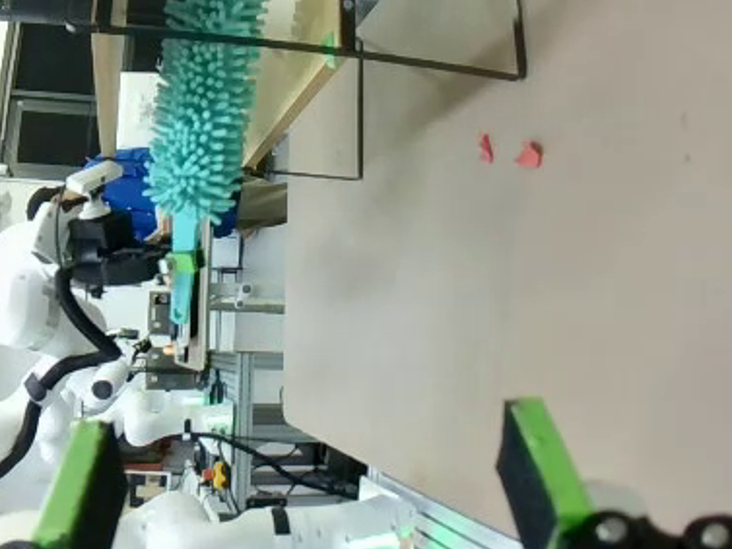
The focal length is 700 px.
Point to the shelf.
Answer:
(299, 22)

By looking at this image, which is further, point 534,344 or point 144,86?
point 144,86

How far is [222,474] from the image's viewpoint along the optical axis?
235.5 cm

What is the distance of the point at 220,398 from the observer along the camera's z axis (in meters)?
2.645

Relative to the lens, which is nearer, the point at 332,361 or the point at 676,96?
the point at 676,96

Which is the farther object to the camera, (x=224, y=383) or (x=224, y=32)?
(x=224, y=383)

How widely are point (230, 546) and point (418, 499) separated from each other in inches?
11.32

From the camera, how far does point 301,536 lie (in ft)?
3.351

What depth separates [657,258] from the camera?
40.5 centimetres

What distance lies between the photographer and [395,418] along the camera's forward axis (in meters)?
0.783

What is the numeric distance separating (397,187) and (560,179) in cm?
32.0

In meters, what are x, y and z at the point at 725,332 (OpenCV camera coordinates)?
(0.197, 0.034, 0.347)

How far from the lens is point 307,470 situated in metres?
2.696

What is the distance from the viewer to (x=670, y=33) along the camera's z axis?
384mm

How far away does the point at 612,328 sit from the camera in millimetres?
443

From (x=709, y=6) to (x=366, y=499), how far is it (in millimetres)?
1013

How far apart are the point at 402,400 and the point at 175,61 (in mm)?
434

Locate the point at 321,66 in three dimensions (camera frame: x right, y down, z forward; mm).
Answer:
(-34, -167, 545)
